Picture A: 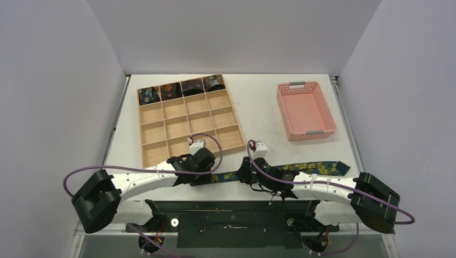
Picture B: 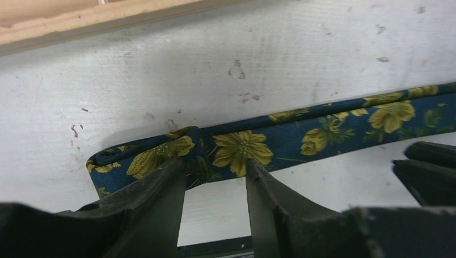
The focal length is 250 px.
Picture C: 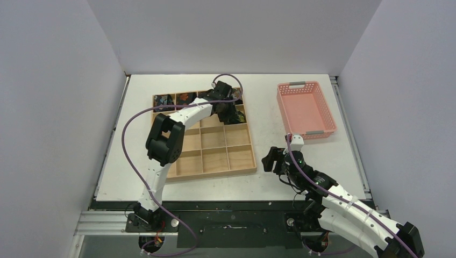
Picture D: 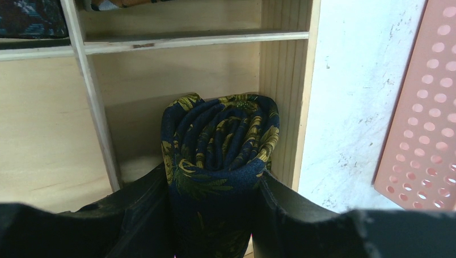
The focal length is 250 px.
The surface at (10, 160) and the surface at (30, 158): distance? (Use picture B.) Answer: About 1.2 centimetres, straight-line.
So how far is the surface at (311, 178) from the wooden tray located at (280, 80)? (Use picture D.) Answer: roughly 14.2 centimetres
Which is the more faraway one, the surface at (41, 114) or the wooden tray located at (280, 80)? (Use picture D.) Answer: I think the wooden tray located at (280, 80).
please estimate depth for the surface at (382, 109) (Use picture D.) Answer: It's about 27.1 centimetres away.
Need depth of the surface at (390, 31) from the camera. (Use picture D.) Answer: Roughly 23.0 centimetres.
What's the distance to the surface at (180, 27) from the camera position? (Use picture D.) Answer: It's about 14.2 centimetres away.
